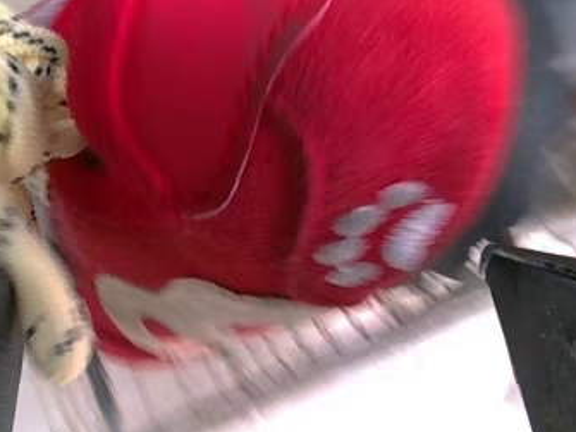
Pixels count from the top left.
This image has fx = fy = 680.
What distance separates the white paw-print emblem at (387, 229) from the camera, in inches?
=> 3.4 inches.
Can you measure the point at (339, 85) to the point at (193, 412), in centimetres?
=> 17.8 centimetres.
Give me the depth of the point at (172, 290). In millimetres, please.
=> 102 millimetres.
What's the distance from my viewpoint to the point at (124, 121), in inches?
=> 3.1 inches.
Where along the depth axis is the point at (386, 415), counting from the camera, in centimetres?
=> 26.0 centimetres.
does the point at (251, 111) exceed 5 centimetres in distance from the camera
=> Yes.
